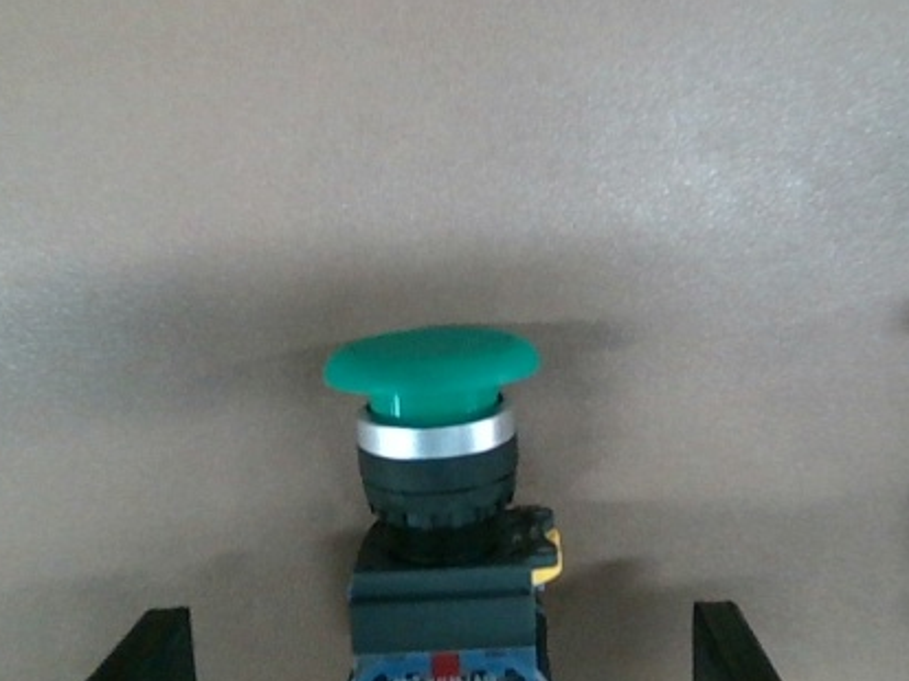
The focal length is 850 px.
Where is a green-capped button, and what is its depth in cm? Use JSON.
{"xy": [438, 374], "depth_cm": 14.8}
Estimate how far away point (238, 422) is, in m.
0.176
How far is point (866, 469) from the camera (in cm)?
17.1
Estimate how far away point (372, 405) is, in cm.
15.4
